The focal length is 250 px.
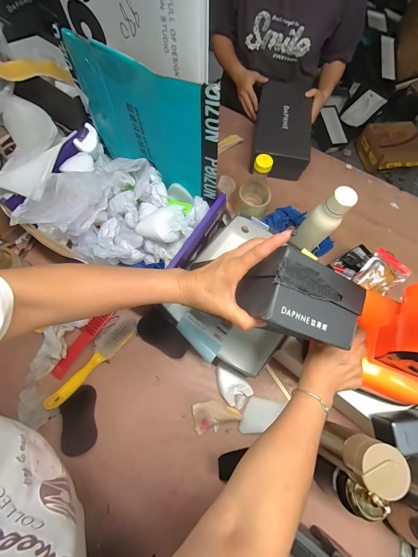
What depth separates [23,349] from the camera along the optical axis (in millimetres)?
563

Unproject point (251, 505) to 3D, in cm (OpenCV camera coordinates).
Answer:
(4.4, 23.5, 25.9)

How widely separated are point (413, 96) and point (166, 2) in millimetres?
2163

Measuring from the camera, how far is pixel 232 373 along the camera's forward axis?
565 mm

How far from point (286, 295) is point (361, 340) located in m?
0.214

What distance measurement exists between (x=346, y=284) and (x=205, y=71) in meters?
0.382

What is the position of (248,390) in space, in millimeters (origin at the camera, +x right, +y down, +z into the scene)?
(88, 250, 557)

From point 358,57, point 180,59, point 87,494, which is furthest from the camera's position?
point 358,57

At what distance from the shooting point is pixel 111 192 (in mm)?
596

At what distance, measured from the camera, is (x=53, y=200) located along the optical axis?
543 mm

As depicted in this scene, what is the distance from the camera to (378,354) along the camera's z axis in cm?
42.1

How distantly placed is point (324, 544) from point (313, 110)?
1081 mm

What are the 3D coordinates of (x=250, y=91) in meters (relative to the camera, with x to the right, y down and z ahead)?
(0.133, -0.602, 0.805)

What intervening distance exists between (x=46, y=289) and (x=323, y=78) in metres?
1.055

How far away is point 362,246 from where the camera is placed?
0.666 meters

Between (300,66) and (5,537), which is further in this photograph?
(300,66)

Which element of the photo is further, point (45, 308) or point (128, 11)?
point (128, 11)

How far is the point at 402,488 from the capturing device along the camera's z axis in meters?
0.324

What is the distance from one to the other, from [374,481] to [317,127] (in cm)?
190.1

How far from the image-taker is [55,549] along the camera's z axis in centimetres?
20.9

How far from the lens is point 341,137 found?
5.471 feet

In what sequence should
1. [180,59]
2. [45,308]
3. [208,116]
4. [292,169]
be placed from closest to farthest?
[45,308] < [180,59] < [208,116] < [292,169]

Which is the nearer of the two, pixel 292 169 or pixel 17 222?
pixel 17 222
